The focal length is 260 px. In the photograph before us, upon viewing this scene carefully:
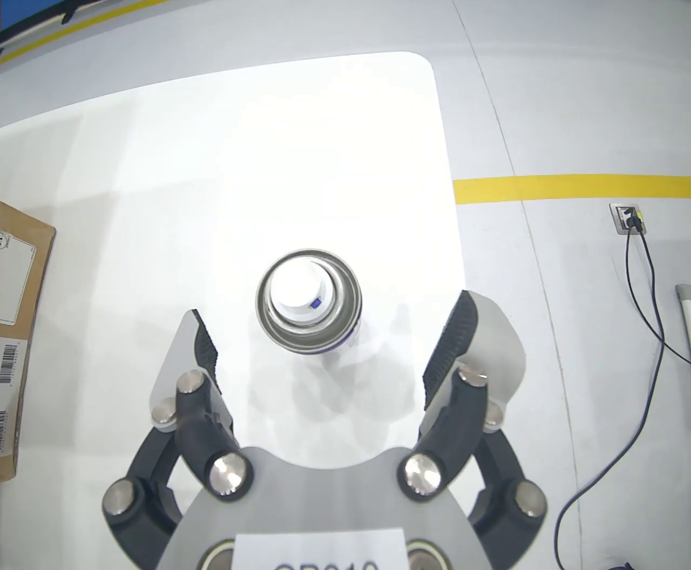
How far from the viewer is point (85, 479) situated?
0.599ft

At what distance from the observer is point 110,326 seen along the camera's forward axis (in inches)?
8.23

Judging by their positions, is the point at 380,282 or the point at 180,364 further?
the point at 380,282

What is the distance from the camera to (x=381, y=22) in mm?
1167

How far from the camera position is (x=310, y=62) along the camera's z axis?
254mm

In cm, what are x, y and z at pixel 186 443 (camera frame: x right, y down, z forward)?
(-3.8, 4.0, 6.3)

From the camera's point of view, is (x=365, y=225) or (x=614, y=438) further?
(x=614, y=438)

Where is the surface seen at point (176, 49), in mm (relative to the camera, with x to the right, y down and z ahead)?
(-865, -1229, 1265)

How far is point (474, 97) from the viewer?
100.5cm

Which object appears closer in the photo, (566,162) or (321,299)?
(321,299)

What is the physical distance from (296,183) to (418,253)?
11.9 centimetres

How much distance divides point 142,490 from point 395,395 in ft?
0.50

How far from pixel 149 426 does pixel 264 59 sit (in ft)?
5.08

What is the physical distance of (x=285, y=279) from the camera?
8.6cm

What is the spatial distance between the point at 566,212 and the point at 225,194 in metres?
1.09

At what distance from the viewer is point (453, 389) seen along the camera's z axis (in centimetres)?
7.2

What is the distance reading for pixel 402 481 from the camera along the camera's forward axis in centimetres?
5.4

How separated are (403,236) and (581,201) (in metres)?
1.06

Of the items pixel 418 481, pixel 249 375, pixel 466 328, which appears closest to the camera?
pixel 418 481

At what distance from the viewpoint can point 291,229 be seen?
215mm

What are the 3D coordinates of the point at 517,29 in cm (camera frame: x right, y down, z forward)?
(81.9, -117.4, 108.1)

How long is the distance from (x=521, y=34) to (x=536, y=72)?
254 mm

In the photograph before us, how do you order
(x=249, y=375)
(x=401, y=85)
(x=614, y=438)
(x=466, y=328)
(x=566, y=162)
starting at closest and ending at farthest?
(x=466, y=328) → (x=249, y=375) → (x=401, y=85) → (x=614, y=438) → (x=566, y=162)
